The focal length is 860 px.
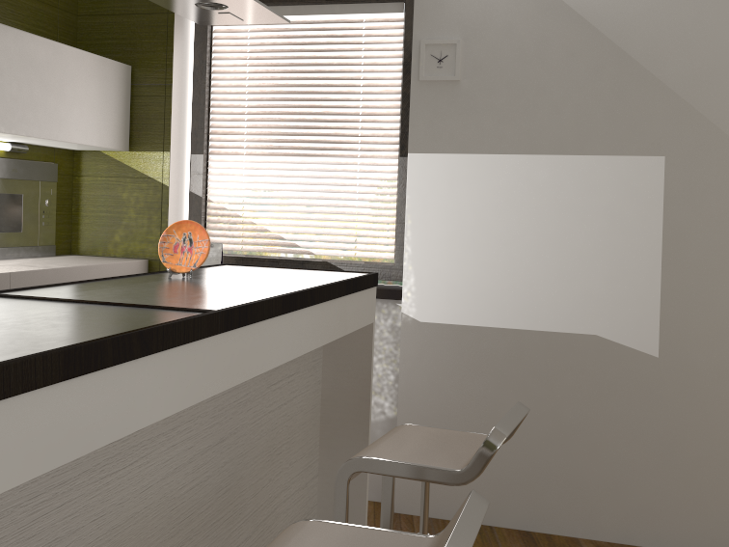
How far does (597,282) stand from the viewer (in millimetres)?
3665

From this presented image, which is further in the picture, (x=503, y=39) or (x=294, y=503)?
(x=503, y=39)

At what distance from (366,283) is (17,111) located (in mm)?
1614

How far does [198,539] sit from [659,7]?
8.99 feet

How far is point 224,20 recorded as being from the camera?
2.79 m

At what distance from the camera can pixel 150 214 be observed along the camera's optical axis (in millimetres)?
4325

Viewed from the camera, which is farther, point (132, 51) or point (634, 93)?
point (132, 51)

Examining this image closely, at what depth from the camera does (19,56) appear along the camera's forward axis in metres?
3.46

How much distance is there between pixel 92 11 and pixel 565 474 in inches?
127

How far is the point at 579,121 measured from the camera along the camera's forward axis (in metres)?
3.64

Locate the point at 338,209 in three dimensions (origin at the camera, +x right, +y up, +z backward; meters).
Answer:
(-0.13, 0.32, -4.28)

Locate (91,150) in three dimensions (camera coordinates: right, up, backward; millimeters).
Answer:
(-1417, 635, -4394)

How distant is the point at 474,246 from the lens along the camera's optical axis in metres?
3.79

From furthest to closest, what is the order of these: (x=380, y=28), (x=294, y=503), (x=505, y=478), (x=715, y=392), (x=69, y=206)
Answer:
(x=69, y=206)
(x=380, y=28)
(x=505, y=478)
(x=715, y=392)
(x=294, y=503)

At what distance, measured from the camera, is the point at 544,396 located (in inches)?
148

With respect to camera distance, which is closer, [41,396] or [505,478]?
[41,396]

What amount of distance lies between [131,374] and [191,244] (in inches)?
50.5

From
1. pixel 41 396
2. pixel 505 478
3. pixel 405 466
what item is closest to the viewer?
pixel 41 396

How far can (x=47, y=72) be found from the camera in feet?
12.0

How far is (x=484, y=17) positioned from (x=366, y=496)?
2089 millimetres

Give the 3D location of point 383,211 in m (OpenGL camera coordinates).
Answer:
(0.09, 0.31, -4.21)

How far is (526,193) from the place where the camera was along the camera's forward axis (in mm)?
3718

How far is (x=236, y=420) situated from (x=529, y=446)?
1.63 metres
